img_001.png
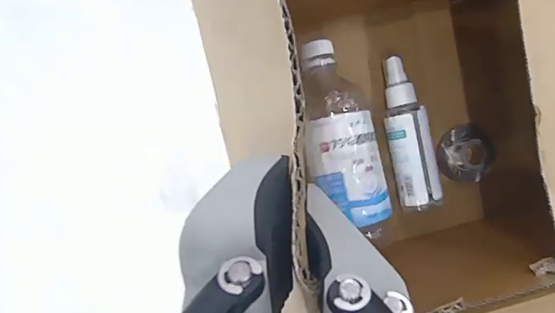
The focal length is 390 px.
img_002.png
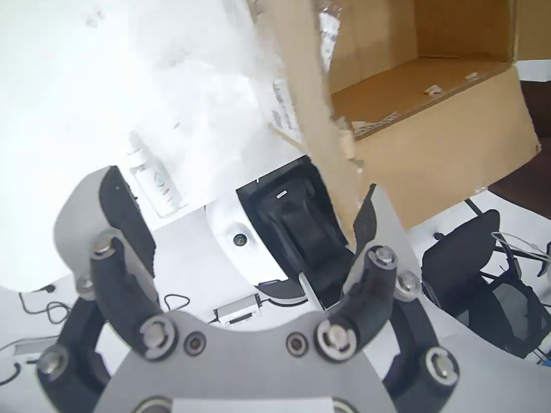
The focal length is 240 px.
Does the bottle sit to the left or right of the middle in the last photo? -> Left.
